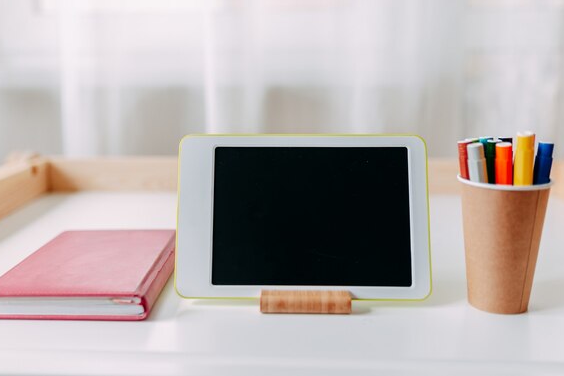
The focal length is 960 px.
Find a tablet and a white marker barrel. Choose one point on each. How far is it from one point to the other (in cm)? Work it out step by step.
Tablet: at (303, 215), depth ≈ 80.8 cm
White marker barrel: at (477, 163), depth ≈ 76.2 cm
Gap in the image plane ≈ 14.4 cm
Depth gap = 80.8 - 76.2 = 4.6 cm
Straight-line distance = √(gap in the image plane² + depth gap²) = √(14.4² + 4.6²) = 15.1 cm
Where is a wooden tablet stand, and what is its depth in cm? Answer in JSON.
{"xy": [305, 302], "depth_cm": 77.5}
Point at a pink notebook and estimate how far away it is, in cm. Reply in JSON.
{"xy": [87, 276], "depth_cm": 80.1}
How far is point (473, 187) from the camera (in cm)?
76.8
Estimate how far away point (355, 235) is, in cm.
79.9
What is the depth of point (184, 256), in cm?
79.6
